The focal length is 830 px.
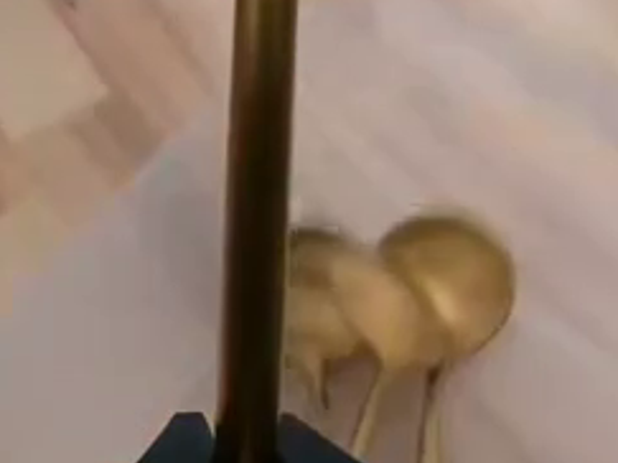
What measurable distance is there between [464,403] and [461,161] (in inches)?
3.36

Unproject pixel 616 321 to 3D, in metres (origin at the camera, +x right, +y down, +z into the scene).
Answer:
(0.085, 0.026, 0.249)

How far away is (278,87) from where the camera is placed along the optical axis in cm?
9.2

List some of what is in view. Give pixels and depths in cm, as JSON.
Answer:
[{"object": "gold utensil", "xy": [258, 143], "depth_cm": 9.3}]

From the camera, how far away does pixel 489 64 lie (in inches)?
12.12

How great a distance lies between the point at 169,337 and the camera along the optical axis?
24.3cm

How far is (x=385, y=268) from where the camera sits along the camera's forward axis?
0.760ft

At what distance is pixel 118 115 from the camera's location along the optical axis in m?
0.293

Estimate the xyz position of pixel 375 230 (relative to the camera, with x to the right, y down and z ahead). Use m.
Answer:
(0.019, 0.000, 0.266)

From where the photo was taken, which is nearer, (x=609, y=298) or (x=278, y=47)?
(x=278, y=47)

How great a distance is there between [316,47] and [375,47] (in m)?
0.021

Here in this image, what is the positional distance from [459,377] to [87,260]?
0.387 ft

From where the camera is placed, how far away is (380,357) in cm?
22.7

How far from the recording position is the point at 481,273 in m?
0.234

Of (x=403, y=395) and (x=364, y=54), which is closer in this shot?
(x=403, y=395)

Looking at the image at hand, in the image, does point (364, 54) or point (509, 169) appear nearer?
point (509, 169)

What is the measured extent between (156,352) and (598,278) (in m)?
0.131

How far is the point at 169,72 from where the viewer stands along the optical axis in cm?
30.6
